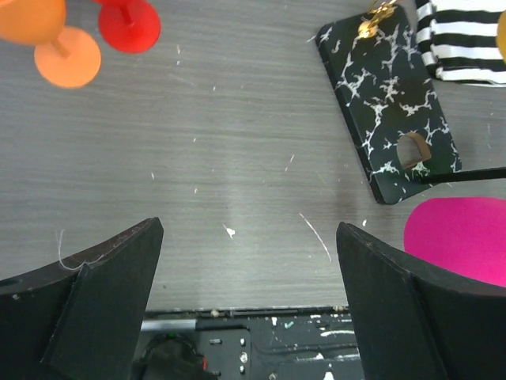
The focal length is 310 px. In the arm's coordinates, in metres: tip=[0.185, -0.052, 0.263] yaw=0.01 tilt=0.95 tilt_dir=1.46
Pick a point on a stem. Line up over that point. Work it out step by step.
Stem: at (127, 19)
Spot straight below the gripper: (217, 216)
Gap right in the picture ≈ -0.114 m
Gap up in the picture ≈ 0.239 m
Picture right, in the arm's axes = (cos(yaw), sin(yaw)) = (cos(0.01), sin(0.01)) = (1.000, 0.010)
Picture up, in the arm's axes = (-sin(yaw), cos(yaw)) = (-0.010, 1.000)
Move = gap right × picture right + gap up × picture up = -0.114 × (1.000, 0.010) + 0.239 × (-0.010, 1.000) = (-0.116, 0.238) m
Goal = tip + move = (0.185, -0.052) + (-0.116, 0.238) = (0.069, 0.186) m
Length of the move = √((-0.116)² + 0.238²) = 0.265 m
Lined up already (within 0.02 m)? 0.265 ≥ 0.02, so no
